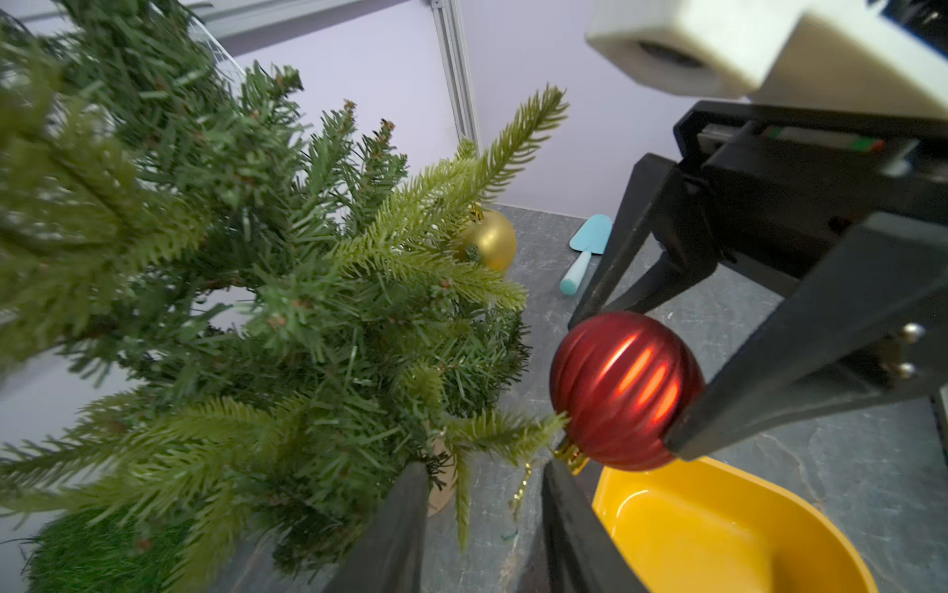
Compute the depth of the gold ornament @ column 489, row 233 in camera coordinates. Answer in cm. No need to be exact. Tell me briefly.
Approximately 27 centimeters.

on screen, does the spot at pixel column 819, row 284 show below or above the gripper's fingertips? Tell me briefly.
In the photo, the spot at pixel column 819, row 284 is above the gripper's fingertips.

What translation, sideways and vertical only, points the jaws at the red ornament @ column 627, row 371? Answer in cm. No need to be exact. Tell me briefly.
Just 5 centimeters right and 2 centimeters up.

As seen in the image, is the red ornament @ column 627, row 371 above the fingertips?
Yes.

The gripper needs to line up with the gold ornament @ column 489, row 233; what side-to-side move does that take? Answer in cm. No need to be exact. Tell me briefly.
1 centimeter right, roughly.

